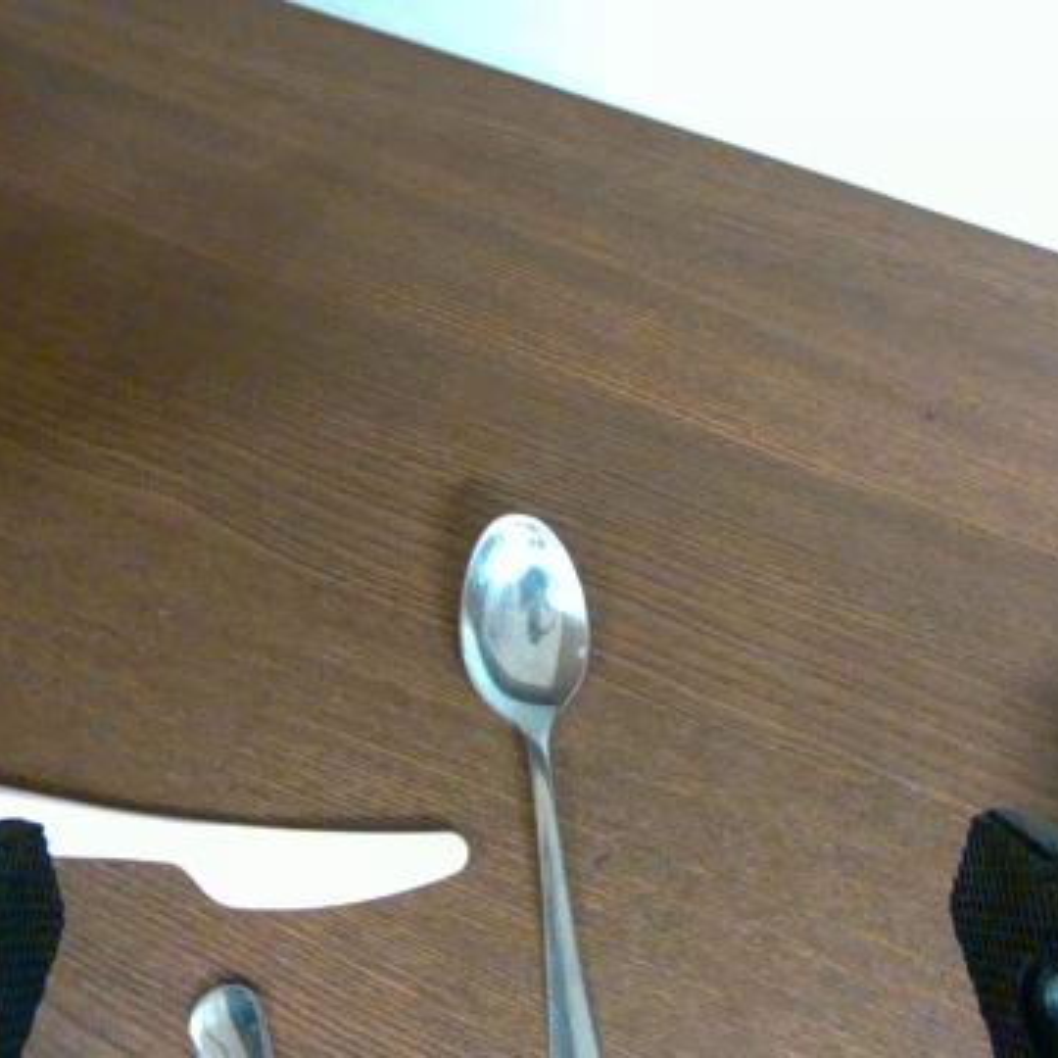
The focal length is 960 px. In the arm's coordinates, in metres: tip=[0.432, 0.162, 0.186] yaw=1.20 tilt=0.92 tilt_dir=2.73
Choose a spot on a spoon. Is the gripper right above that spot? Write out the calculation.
Spoon: at (521, 603)
Spot straight below the gripper: (469, 960)
Error right in the image ~ 0.013 m
Error up in the image ~ 0.099 m
Image right, in the arm's axes = (cos(yaw), sin(yaw)) = (cos(1.20), sin(1.20)) = (0.362, 0.932)
Image up, in the arm's axes = (-sin(yaw), cos(yaw)) = (-0.932, 0.362)
Move = error right * image right + error up * image up = 0.013 * (0.362, 0.932) + 0.099 * (-0.932, 0.362) = (-0.088, 0.048) m
New position = tip + move = (0.432, 0.162) + (-0.088, 0.048) = (0.344, 0.210) m
Length of the move = sqrt((-0.088)**2 + 0.048**2) = 0.100 m
Lined up (within 0.02 m)? 0.100 >= 0.02, so no
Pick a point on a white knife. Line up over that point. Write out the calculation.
White knife: at (265, 868)
Spot straight below the gripper: (469, 960)
Error right in the image ~ -0.059 m
Error up in the image ~ 0.023 m
Image right, in the arm's axes = (cos(yaw), sin(yaw)) = (cos(1.20), sin(1.20)) = (0.362, 0.932)
Image up, in the arm's axes = (-sin(yaw), cos(yaw)) = (-0.932, 0.362)
Move = error right * image right + error up * image up = -0.059 * (0.362, 0.932) + 0.023 * (-0.932, 0.362) = (-0.043, -0.047) m
New position = tip + move = (0.432, 0.162) + (-0.043, -0.047) = (0.389, 0.115) m
Length of the move = sqrt((-0.043)**2 + (-0.047)**2) = 0.064 m
Lined up already (within 0.02 m)? 0.064 >= 0.02, so no
